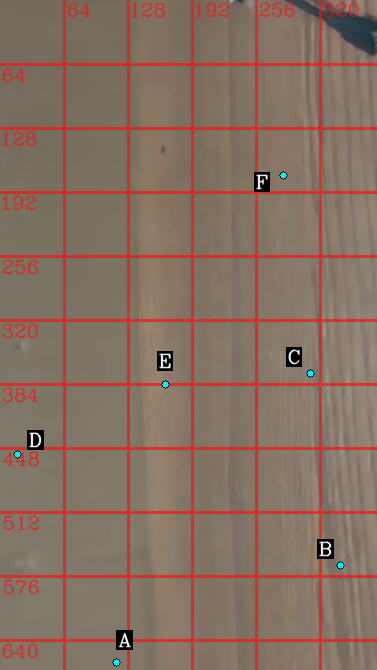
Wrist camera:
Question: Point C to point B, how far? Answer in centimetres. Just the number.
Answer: 11.5

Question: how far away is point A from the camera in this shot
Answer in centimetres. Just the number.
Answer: 62.4

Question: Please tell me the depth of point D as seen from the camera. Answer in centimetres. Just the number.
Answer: 59.1

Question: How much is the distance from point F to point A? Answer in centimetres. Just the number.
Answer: 46.7

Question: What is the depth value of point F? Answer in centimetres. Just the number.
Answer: 44.2

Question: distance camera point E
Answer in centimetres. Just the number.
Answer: 59.7

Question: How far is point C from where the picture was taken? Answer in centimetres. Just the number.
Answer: 41.8

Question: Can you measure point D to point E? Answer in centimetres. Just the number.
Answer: 14.4

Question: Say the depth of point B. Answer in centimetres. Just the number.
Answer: 39.4

